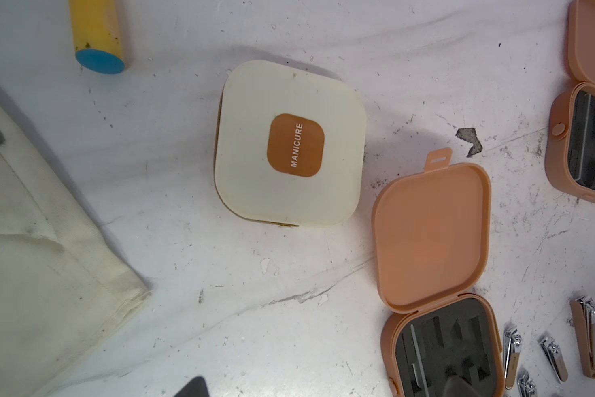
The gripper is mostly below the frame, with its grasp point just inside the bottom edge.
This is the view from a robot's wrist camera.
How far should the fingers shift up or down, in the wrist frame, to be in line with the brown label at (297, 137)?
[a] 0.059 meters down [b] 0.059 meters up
[b]

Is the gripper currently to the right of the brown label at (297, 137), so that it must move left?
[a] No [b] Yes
[b]

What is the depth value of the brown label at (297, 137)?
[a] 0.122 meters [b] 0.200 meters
[b]

